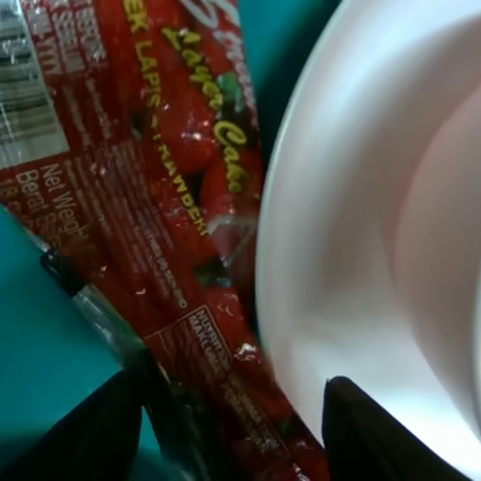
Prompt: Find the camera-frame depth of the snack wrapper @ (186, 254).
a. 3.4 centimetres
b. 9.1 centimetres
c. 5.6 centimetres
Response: b

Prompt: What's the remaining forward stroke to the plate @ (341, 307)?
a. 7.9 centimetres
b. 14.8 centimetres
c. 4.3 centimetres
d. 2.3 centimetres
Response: d

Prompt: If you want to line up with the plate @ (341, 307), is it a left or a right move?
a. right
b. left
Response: a

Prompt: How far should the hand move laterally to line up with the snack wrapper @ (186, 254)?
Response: left 0.9 centimetres

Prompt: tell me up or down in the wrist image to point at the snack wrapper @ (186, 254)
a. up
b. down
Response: a

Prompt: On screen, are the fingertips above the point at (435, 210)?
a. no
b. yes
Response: a

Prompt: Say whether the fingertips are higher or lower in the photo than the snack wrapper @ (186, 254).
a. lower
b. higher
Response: a

